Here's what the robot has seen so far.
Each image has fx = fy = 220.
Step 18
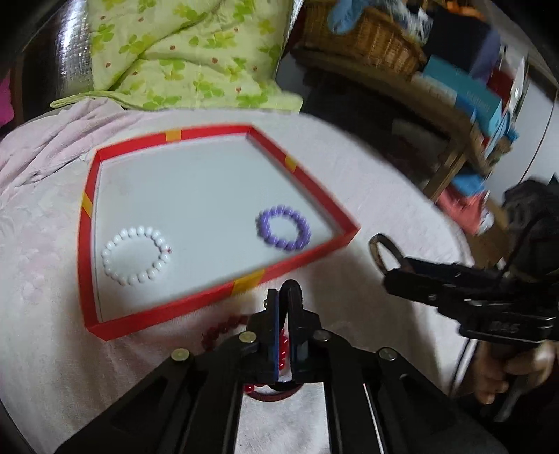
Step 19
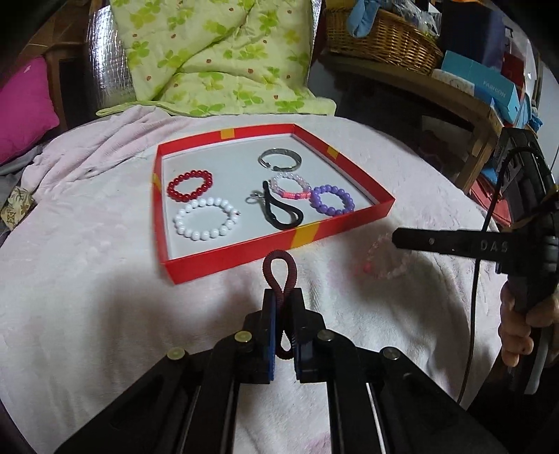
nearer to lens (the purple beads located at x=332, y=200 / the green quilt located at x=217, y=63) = purple beads
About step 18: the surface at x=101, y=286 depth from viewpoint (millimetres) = 131
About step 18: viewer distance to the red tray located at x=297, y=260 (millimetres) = 177
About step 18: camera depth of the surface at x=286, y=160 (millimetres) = 293
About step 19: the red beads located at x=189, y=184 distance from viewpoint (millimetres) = 259
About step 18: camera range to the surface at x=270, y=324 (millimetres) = 89
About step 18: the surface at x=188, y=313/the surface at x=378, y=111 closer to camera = surface at x=188, y=313
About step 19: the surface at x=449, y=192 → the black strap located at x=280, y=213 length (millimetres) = 428
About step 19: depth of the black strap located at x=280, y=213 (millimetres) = 235
